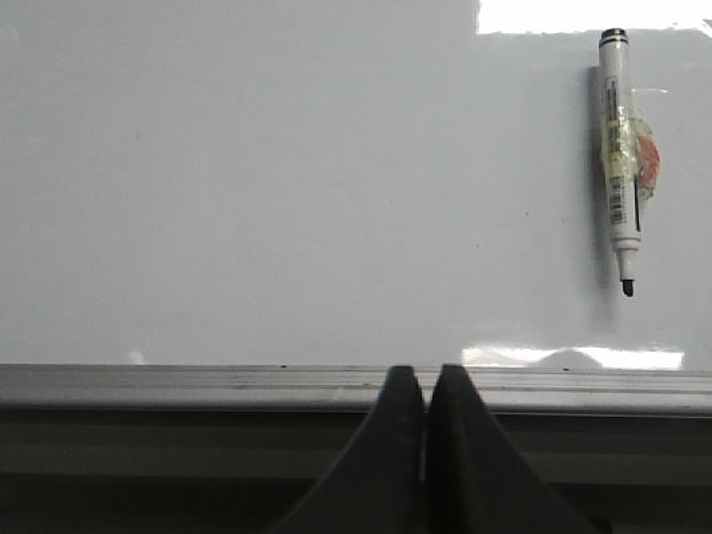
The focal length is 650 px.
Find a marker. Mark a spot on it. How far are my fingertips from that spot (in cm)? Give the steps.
Where the fingertips would meet: pixel (424, 413), depth ≈ 11.6 cm
Marker: pixel (619, 156), depth ≈ 32.0 cm
Forward = object depth - fingertip depth = 32.0 - 11.6 = 20.4 cm
Right of the fingertips ≈ 9.4 cm
Down from the fingertips ≈ -6.7 cm
Straight-line distance = √(forward² + right² + down²) = √(20.4² + 9.4² + (-6.7)²) = 23.4 cm
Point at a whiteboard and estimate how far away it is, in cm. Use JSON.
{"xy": [294, 147], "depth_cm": 34.8}
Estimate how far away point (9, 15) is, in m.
0.365
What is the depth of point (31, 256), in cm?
33.2
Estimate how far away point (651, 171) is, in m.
0.329
